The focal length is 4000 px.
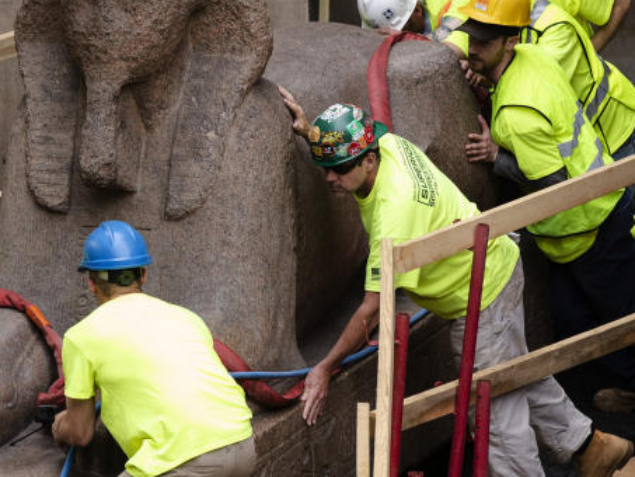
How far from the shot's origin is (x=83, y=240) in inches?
629

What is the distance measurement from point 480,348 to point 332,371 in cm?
58

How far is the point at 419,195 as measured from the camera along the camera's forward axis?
49.2 feet

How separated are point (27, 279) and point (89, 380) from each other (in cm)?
274

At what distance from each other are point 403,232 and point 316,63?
282cm

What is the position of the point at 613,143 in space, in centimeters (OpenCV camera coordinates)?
(141, -45, 1901)

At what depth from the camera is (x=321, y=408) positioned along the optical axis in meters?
15.8

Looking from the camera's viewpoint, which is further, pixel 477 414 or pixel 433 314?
pixel 433 314

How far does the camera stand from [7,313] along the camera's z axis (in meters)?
15.6

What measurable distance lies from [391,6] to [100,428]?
507cm

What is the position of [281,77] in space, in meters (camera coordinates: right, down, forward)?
(-0.16, -0.68, 17.04)

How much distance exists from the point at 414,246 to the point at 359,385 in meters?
2.60

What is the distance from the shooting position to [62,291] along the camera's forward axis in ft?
52.3

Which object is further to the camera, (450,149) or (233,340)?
(450,149)

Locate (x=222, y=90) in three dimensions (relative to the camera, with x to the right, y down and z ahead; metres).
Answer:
(-0.38, -0.59, 15.86)

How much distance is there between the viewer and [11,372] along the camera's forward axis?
15.2 meters

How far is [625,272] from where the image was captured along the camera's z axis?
18.1m

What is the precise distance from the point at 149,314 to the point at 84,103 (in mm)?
2803

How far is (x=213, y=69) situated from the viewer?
15943mm

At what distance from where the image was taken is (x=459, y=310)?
1542 centimetres

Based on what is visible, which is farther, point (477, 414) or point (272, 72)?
point (272, 72)
